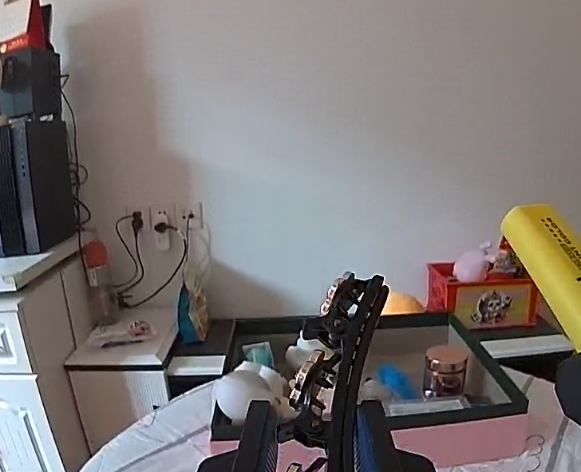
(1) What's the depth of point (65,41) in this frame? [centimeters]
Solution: 146.9 cm or so.
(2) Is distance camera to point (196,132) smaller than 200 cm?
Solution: Yes.
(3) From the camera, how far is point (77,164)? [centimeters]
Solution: Depth: 153.8 cm.
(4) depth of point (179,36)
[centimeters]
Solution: Its depth is about 148.1 cm.
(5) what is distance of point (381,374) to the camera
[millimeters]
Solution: Roughly 548 mm from the viewpoint.
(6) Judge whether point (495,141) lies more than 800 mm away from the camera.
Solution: Yes.
